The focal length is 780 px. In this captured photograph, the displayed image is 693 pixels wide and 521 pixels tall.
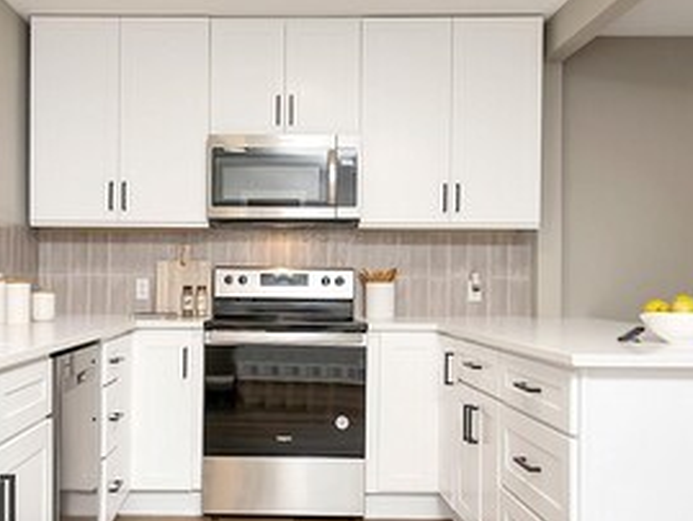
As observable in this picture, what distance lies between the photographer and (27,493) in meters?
2.00

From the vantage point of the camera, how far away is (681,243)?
4.50 m

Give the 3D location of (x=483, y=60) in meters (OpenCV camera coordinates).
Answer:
(0.65, -0.99, 3.94)

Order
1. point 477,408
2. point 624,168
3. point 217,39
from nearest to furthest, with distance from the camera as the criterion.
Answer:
1. point 477,408
2. point 217,39
3. point 624,168

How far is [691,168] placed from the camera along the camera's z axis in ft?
14.8

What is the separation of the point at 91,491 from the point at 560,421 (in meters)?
1.56

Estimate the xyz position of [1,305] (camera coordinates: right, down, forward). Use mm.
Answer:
(-1339, 175, 2859)

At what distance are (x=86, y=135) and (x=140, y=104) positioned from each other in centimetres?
31

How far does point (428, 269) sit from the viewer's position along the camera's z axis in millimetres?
4251

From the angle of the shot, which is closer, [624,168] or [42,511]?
[42,511]

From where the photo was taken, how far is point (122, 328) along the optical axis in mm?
3142

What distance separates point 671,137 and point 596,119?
41 cm

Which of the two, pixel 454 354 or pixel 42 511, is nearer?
pixel 42 511

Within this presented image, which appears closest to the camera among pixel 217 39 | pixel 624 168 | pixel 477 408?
pixel 477 408

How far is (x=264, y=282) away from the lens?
382 centimetres

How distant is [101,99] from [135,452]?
1.71 metres

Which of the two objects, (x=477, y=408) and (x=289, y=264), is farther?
(x=289, y=264)

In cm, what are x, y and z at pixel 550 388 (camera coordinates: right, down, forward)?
(55, 35, 227)

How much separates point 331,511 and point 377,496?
231mm

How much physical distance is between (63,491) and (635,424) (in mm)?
1607

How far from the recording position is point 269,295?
3.83m

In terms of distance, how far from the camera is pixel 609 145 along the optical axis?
4.48m

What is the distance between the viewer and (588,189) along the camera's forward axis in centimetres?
447
